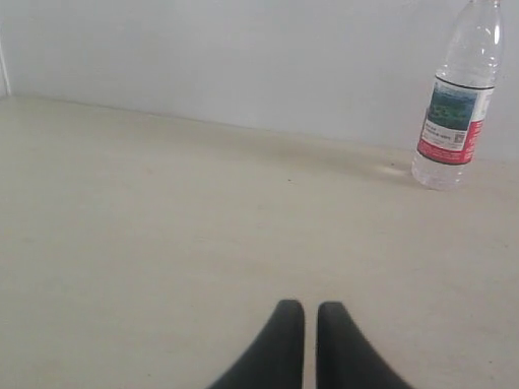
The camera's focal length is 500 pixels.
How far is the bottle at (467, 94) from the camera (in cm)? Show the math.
Actual span ≈ 6.2 cm
Edges: (433, 85), (489, 100)
Span in the image = √((489 − 433)² + (100 − 85)²) = 58 px
Depth = focal length × actual span ÷ span in the image = 500 × 6.2 ÷ 58 = 53.4 cm
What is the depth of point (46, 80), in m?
0.673
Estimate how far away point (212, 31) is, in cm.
61.7
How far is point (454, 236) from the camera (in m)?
0.507
